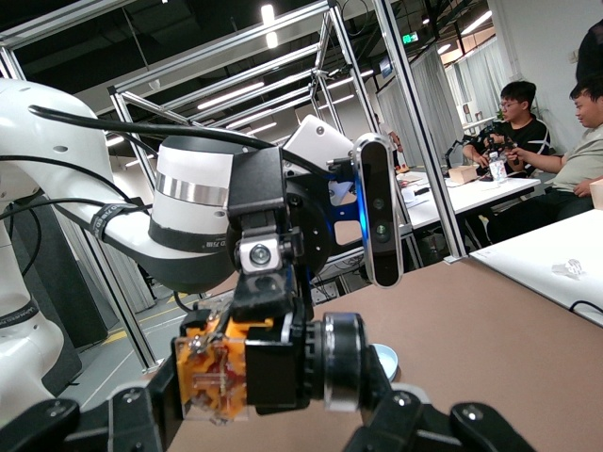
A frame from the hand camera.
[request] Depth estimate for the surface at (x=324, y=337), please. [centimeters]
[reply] approx. 13 cm
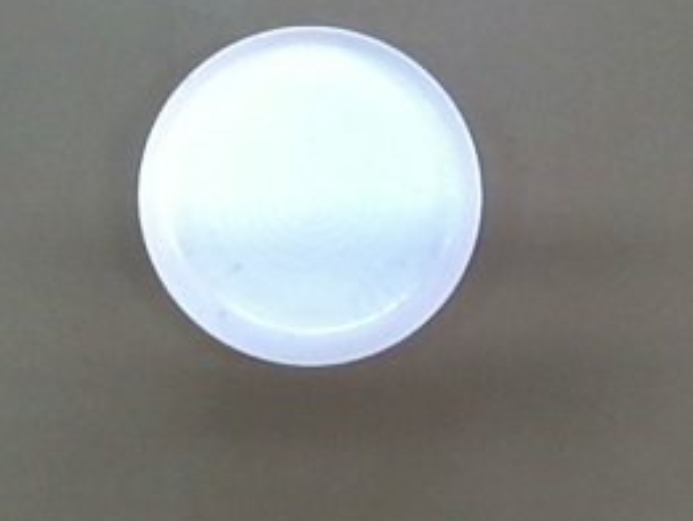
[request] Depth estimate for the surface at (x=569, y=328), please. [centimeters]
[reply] approx. 59 cm
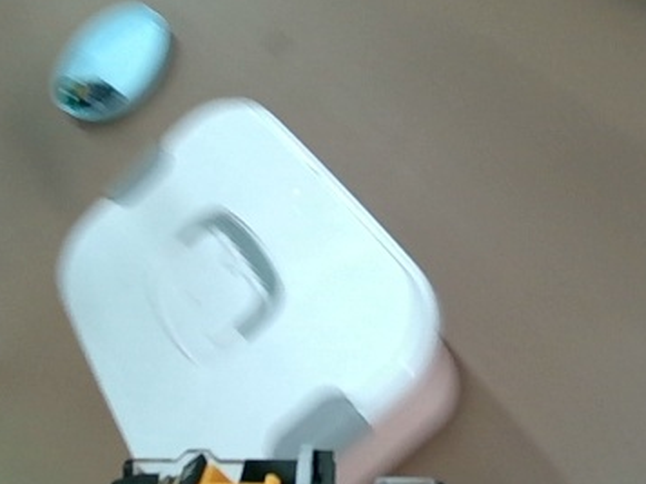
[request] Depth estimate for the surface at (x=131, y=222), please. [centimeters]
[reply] approx. 60 cm
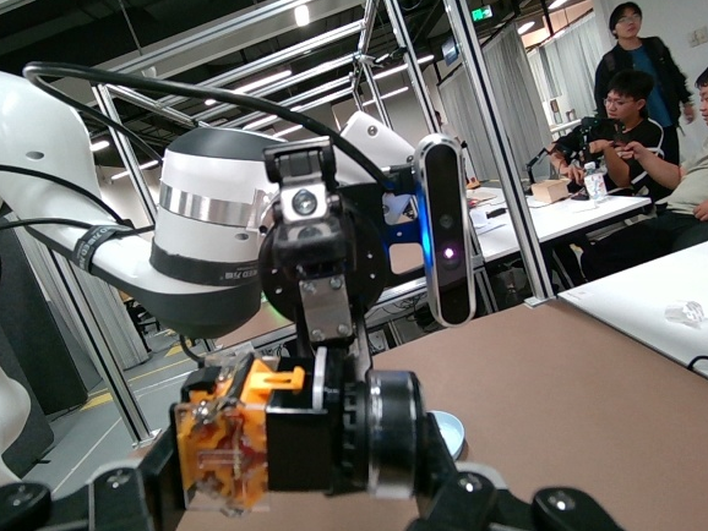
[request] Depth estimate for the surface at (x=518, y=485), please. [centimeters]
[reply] approx. 67 cm
